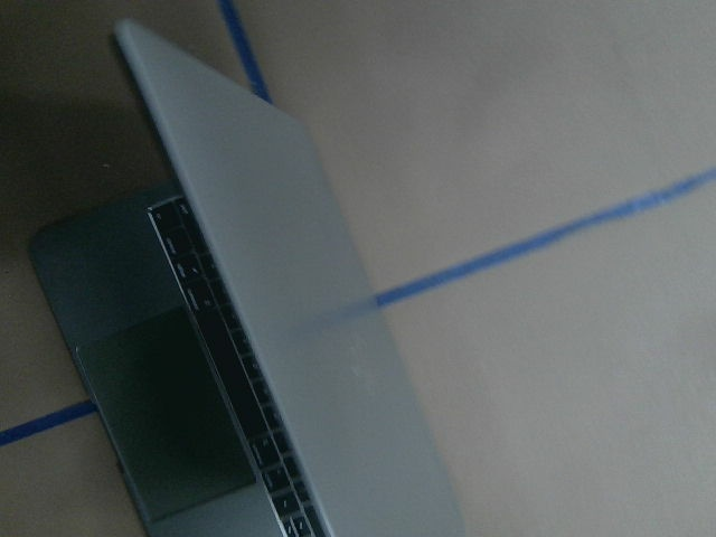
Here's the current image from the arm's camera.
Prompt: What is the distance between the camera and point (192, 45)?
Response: Approximately 0.362 m

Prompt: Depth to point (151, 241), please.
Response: Approximately 0.369 m

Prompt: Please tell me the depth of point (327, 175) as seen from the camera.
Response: Approximately 0.365 m

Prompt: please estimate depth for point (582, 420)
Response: Approximately 0.370 m

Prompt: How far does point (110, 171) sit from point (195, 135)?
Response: Approximately 0.223 m

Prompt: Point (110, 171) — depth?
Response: Approximately 0.369 m

